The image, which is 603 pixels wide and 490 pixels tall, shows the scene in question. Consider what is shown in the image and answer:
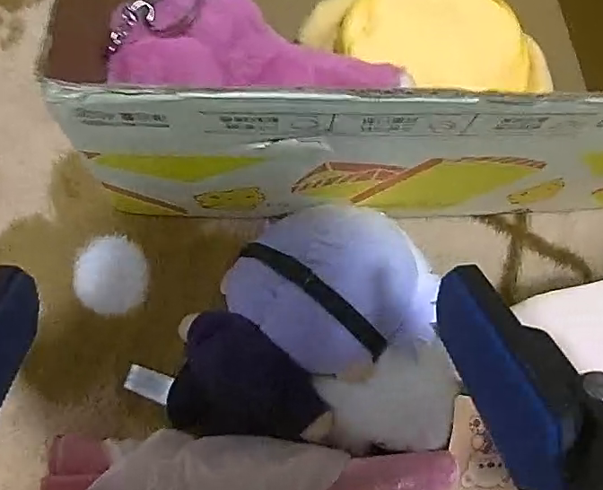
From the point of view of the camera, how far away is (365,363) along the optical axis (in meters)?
0.18

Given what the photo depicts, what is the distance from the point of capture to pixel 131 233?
230mm

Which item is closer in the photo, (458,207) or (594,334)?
(594,334)

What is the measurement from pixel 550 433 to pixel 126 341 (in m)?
0.18

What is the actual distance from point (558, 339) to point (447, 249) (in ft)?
0.24

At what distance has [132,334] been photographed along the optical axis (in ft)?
0.71

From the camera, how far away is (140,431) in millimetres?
204

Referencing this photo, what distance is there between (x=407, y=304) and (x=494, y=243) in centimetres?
7.6

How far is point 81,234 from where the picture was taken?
0.744 ft

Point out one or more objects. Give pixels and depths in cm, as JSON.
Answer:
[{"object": "purple plush doll", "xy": [318, 323], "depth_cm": 18.0}, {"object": "open cardboard box", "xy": [389, 153], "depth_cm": 17.2}, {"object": "pink packet", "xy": [246, 487], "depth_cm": 16.0}, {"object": "pink plush toy", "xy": [236, 45], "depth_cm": 17.9}, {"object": "yellow plush toy", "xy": [425, 29], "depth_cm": 21.8}]

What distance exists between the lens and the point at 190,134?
0.15 metres

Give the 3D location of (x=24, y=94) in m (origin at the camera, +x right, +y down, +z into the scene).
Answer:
(-0.136, -0.070, 0.241)

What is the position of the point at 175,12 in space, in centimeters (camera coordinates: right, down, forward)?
(-4.3, -7.9, 17.4)

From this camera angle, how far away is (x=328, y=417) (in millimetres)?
183

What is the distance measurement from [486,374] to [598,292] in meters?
0.12

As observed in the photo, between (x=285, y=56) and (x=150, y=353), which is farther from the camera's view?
(x=150, y=353)

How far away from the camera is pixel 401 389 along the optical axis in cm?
18.3
